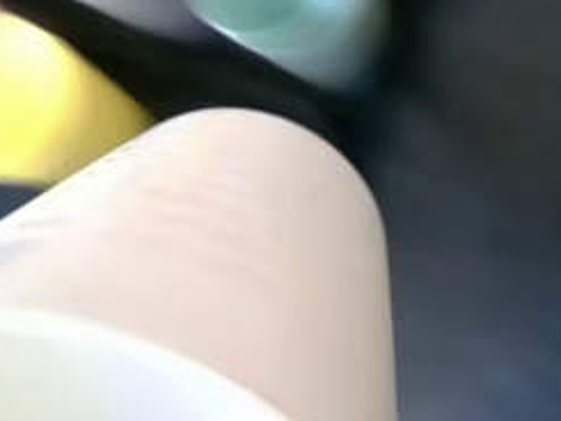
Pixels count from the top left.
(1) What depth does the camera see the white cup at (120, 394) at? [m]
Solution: It's about 0.134 m away.
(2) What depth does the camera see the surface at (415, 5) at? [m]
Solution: It's about 0.374 m away.
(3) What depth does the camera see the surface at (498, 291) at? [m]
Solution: It's about 0.340 m away.
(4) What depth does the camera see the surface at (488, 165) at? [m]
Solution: It's about 0.350 m away.
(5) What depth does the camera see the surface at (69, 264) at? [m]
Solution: It's about 0.082 m away.
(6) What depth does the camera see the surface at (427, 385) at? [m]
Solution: It's about 0.344 m away.
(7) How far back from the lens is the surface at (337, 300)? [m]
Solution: The surface at (337, 300) sits about 0.099 m away.
